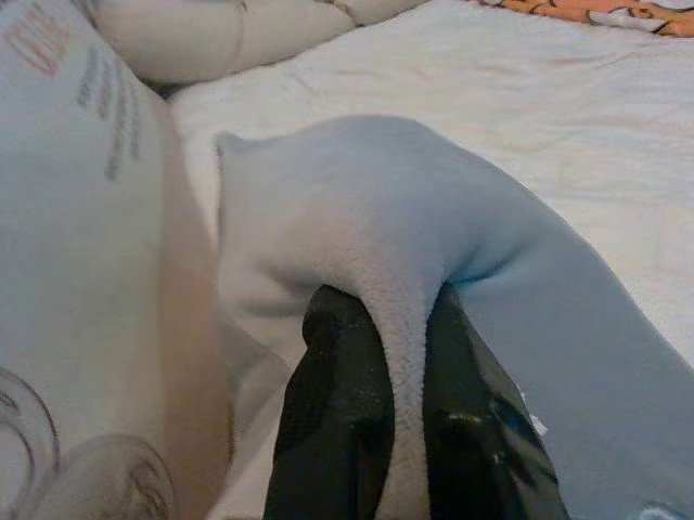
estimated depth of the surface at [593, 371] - 11.1 centimetres
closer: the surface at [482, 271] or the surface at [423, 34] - The surface at [482, 271]
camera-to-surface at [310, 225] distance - 9.3 centimetres
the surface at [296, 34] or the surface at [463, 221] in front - The surface at [463, 221]
